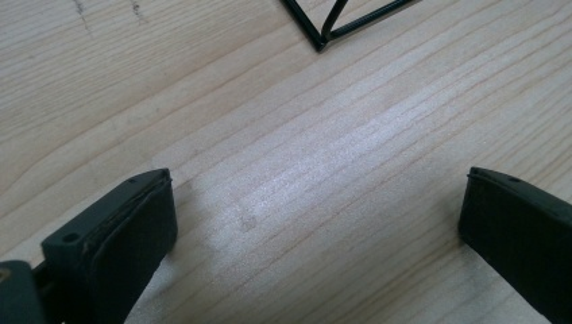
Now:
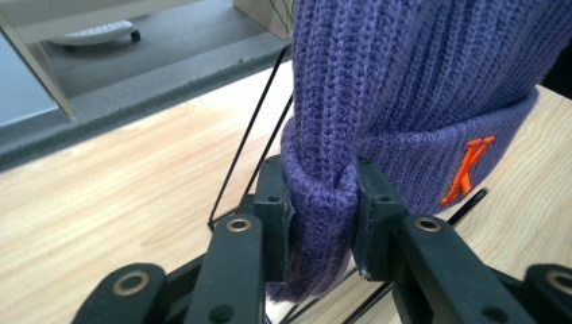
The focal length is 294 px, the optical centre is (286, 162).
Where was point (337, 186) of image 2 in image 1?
moved
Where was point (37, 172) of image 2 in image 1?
out of view
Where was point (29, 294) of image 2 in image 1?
out of view
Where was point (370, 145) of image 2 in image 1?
moved
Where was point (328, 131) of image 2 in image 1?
moved
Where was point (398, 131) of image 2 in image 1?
moved
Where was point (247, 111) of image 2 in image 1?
out of view
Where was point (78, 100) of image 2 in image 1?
out of view
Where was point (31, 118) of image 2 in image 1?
out of view
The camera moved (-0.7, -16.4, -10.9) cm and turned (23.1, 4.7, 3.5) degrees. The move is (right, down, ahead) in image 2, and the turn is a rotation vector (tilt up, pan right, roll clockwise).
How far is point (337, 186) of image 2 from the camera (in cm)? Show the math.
In image 1: it moved, so can't triangulate
Depth by eye ≈ 8.2 cm
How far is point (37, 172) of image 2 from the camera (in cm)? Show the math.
In image 1: out of view, so can't triangulate
Depth by eye ≈ 34.5 cm
